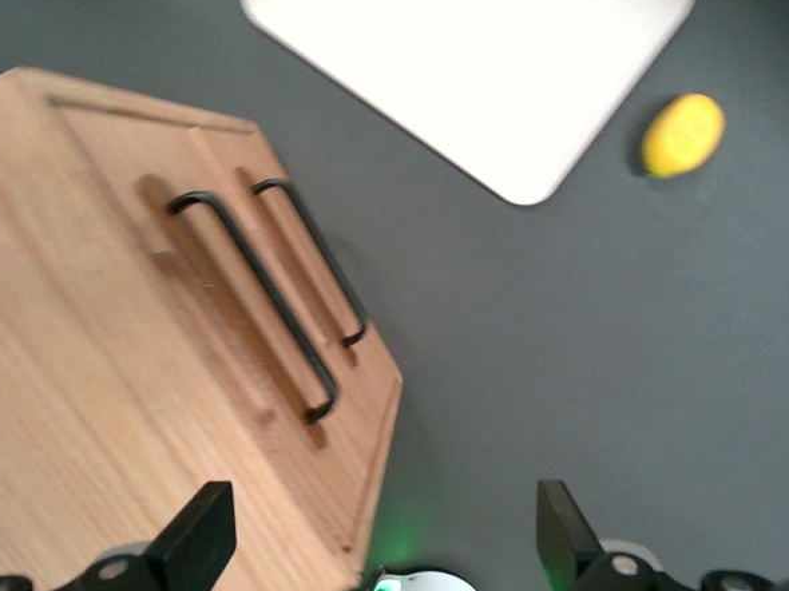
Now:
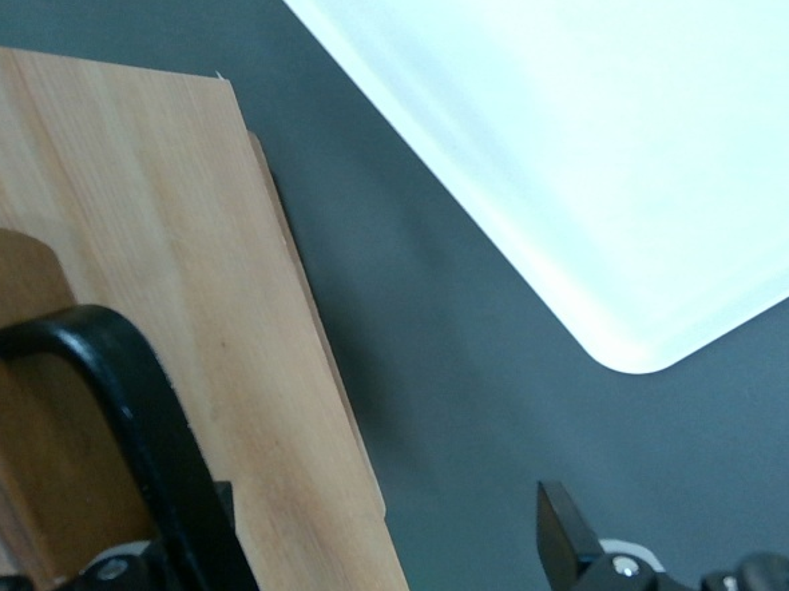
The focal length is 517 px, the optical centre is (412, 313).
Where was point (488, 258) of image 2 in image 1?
[432, 165]
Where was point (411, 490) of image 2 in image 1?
[414, 349]
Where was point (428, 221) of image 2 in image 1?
[389, 152]
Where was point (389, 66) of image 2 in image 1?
[346, 61]
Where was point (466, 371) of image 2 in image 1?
[433, 245]
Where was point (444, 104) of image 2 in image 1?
[385, 77]
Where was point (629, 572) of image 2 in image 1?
on the gripper
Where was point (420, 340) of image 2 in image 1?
[399, 234]
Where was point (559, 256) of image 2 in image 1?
[473, 151]
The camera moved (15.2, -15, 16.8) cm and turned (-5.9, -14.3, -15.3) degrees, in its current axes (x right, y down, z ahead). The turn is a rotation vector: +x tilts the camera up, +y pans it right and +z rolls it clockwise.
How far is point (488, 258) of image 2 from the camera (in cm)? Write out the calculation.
Same point in image 1: (432, 165)
Lens distortion: small
Without the rotation = (432, 165) rotated by (5.9, 14.3, 15.3) degrees = (617, 126)
Shift in y = 126 - 258 = -132 px
Pixels from centre = 126 - 313 = -187 px
Depth = (focal length · move down - pixels from centre · move ahead) / shift = (517 · (-15) - (-187) · 16.8) / (-132) = (-7755 - (-3141.6)) / (-132) = -4613.4 / (-132) = 34.9 cm
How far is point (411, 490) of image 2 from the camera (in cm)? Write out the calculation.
Same point in image 1: (414, 349)
Lens distortion: small
Without the rotation = (414, 349) rotated by (5.9, 14.3, 15.3) degrees = (541, 313)
Shift in y = 313 - 490 = -177 px
Pixels from centre = 313 - 313 = 0 px
Depth = (focal length · move down - pixels from centre · move ahead) / shift = (517 · (-15) - 0 · 16.8) / (-177) = (-7755 - 0) / (-177) = -7755 / (-177) = 43.8 cm
